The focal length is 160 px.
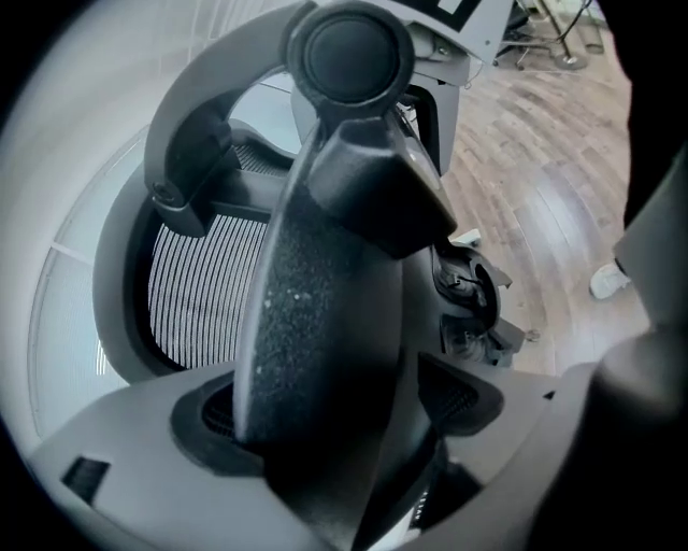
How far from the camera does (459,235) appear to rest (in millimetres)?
889
